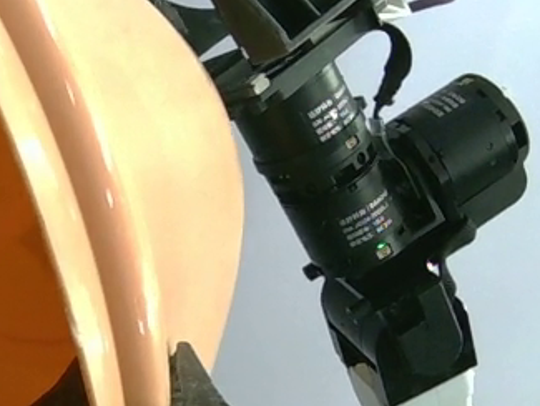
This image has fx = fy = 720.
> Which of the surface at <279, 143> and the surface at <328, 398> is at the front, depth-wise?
The surface at <279, 143>.
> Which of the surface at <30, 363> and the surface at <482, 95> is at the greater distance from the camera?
That would be the surface at <482, 95>.
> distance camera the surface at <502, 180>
Roughly 40 cm from the viewpoint.
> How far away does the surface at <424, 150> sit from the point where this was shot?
Approximately 38 cm.
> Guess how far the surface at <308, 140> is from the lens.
That's 35 cm.
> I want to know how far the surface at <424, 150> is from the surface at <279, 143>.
I'd say 8 cm.
